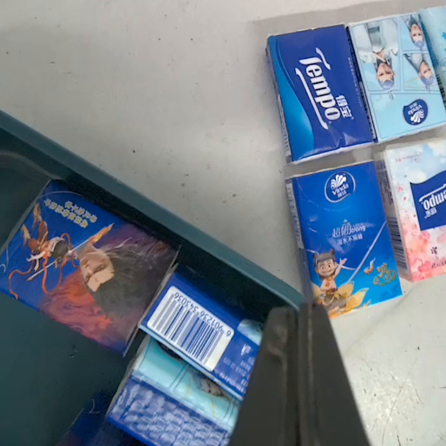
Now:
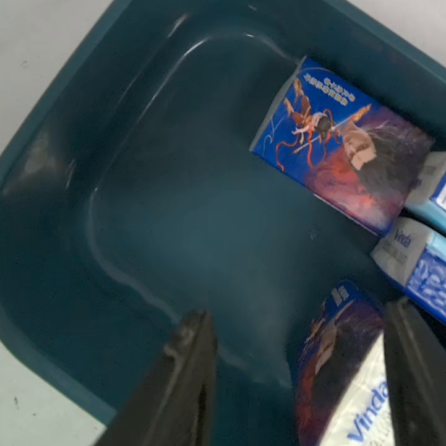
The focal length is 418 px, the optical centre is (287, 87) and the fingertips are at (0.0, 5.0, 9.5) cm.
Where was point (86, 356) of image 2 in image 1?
out of view
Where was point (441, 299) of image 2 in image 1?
[144, 423]
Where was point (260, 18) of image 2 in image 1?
[6, 144]
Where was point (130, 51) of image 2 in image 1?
out of view
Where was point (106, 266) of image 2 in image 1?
out of view
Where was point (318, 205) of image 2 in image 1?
[57, 329]
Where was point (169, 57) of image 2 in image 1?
out of view
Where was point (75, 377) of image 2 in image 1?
out of view
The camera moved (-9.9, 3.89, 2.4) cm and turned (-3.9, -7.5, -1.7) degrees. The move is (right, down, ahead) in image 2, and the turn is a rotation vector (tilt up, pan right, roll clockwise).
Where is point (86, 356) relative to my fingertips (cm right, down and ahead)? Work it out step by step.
In image 1: out of view, so can't triangulate
Depth ≈ 15.0 cm
Right of the camera ≈ -7.3 cm
Down from the camera ≈ 9.1 cm
From the fingertips = (right, down, depth) - fingertips = (-7.3, 9.1, 15.0) - (0.0, 5.0, 9.5) = (-7.3, 4.1, 5.5) cm
If I closed now, would that point be between the fingertips? no
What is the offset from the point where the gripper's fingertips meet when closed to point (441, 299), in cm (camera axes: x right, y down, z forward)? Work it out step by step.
In image 1: (144, 423)
Lens distortion: small
With the camera's turn undone = (144, 423) rotated by (3.9, 7.5, 1.7) degrees = (200, 365)
Parallax in x = 200 - 441 = -241 px
Pixels from centre = 200 - 287 = -87 px
Depth = (focal length · move right - pixels from centre · move ahead) / parallax = (418 · (-9.9) - (-87) · 2.4) / (-241) = (-4138.2 - (-208.8)) / (-241) = -3929.4 / (-241) = 16.3 cm
Right of the camera ≈ 6.0 cm
Down from the camera ≈ 7.7 cm
From the fingertips = (right, down, depth) - fingertips = (6.0, 7.7, 16.3) - (0.0, 5.0, 9.5) = (6.0, 2.7, 6.8) cm
If I closed now, would that point be between the fingertips? no
